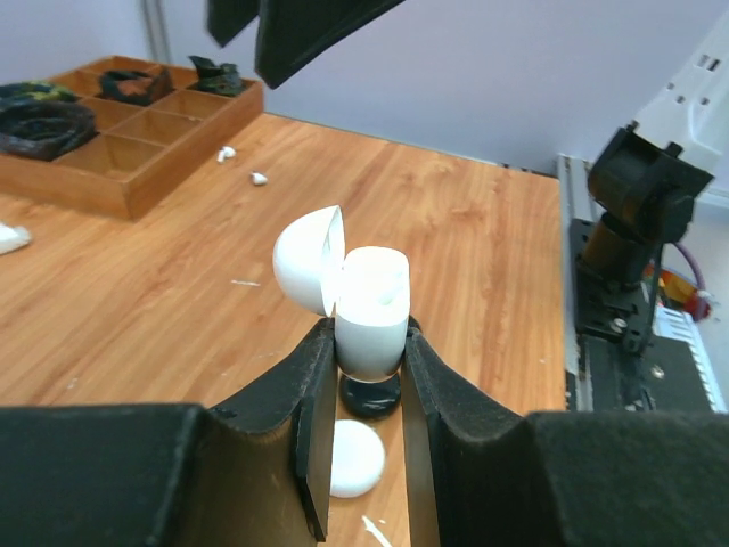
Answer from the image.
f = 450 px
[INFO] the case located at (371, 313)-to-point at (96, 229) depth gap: 33.9 centimetres
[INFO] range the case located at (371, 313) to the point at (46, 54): 75.8 centimetres
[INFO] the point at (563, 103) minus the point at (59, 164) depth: 22.2 centimetres
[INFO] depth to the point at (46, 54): 62.2 centimetres
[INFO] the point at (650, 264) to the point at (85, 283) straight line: 54.9 centimetres
